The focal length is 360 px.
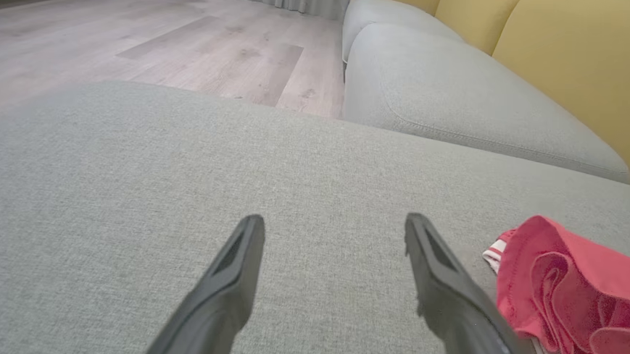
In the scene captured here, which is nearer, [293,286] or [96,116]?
[293,286]

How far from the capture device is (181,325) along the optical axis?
68mm

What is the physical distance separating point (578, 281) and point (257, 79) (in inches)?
63.43

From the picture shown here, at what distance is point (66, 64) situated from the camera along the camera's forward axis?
4.563 ft

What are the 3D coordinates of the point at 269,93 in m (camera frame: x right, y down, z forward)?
(-0.192, -0.353, 1.536)

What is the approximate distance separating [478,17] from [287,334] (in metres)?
1.976

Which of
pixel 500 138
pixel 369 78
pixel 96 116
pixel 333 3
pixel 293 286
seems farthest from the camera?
pixel 333 3

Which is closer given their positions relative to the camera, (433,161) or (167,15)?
(433,161)

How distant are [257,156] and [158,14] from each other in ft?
7.838

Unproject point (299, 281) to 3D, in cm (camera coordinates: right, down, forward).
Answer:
(-1.0, 6.8, 22.6)

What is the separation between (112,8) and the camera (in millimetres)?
2240

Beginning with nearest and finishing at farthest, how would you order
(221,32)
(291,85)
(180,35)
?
(291,85) < (180,35) < (221,32)

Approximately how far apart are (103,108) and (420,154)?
35.4 centimetres

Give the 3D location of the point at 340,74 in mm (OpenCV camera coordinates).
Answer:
(142, -568, 1984)

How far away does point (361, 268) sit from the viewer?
0.797ft

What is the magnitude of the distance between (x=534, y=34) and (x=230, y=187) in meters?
1.390

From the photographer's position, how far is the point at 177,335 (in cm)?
6.6

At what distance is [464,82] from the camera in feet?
2.717

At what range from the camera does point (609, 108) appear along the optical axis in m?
0.830

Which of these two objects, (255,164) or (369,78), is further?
(369,78)

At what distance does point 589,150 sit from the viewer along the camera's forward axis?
673mm

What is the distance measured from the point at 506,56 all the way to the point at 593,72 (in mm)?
552

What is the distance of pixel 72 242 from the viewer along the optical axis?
0.225m
